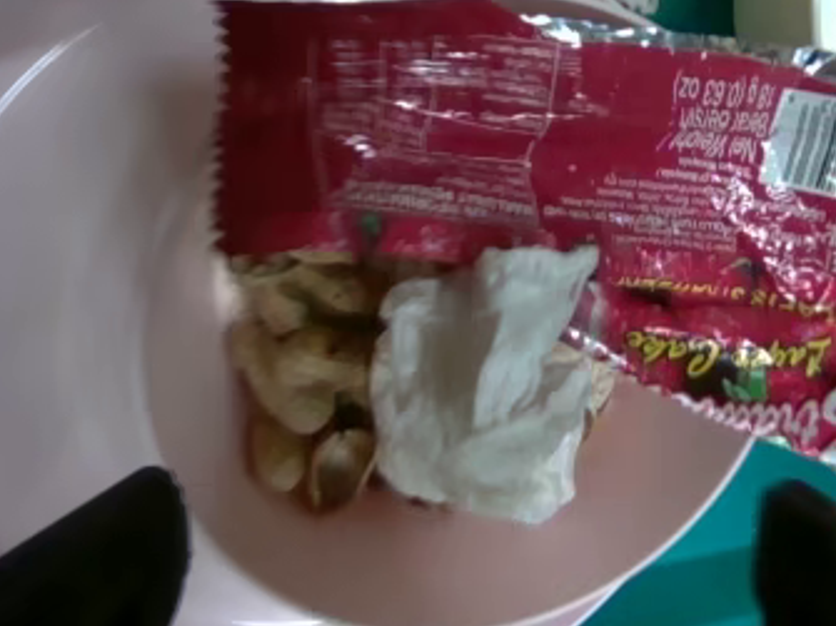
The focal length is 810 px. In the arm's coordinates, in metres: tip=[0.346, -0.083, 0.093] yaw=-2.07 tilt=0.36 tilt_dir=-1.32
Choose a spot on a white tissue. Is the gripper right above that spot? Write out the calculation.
White tissue: at (480, 405)
Going straight down, the gripper lands at: (404, 384)
Offset right in the picture ~ 0.009 m
Offset up in the picture ~ 0.000 m
Picture right, in the arm's axes = (cos(yaw), sin(yaw)) = (cos(-2.07), sin(-2.07)) = (-0.479, -0.878)
Picture up, in the arm's axes = (-sin(yaw), cos(yaw)) = (0.878, -0.479)
Move = offset right * picture right + offset up * picture up = 0.009 * (-0.479, -0.878) + 0.000 * (0.878, -0.479) = (-0.004, -0.008) m
Target = tip + move = (0.346, -0.083) + (-0.004, -0.008) = (0.342, -0.091) m
Length of the move = sqrt((-0.004)**2 + (-0.008)**2) = 0.009 m
Lined up (within 0.02 m)? 0.009 < 0.02, so yes
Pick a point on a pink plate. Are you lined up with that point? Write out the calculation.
Pink plate: at (13, 372)
Going straight down, the gripper lands at: (404, 384)
Offset right in the picture ~ -0.070 m
Offset up in the picture ~ -0.010 m
Picture right, in the arm's axes = (cos(yaw), sin(yaw)) = (cos(-2.07), sin(-2.07)) = (-0.479, -0.878)
Picture up, in the arm's axes = (-sin(yaw), cos(yaw)) = (0.878, -0.479)
Move = offset right * picture right + offset up * picture up = -0.070 * (-0.479, -0.878) + (-0.010) * (0.878, -0.479) = (0.025, 0.066) m
Target = tip + move = (0.346, -0.083) + (0.025, 0.066) = (0.371, -0.017) m
Length of the move = sqrt(0.025**2 + 0.066**2) = 0.071 m
Lined up (within 0.02 m)? 0.071 >= 0.02, so no
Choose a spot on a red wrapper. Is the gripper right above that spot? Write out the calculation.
Red wrapper: at (447, 130)
Going straight down, the gripper lands at: (404, 384)
Offset right in the picture ~ 0.004 m
Offset up in the picture ~ 0.042 m
Picture right, in the arm's axes = (cos(yaw), sin(yaw)) = (cos(-2.07), sin(-2.07)) = (-0.479, -0.878)
Picture up, in the arm's axes = (-sin(yaw), cos(yaw)) = (0.878, -0.479)
Move = offset right * picture right + offset up * picture up = 0.004 * (-0.479, -0.878) + 0.042 * (0.878, -0.479) = (0.035, -0.024) m
Target = tip + move = (0.346, -0.083) + (0.035, -0.024) = (0.381, -0.107) m
Length of the move = sqrt(0.035**2 + (-0.024)**2) = 0.042 m
Lined up (within 0.02 m)? 0.042 >= 0.02, so no
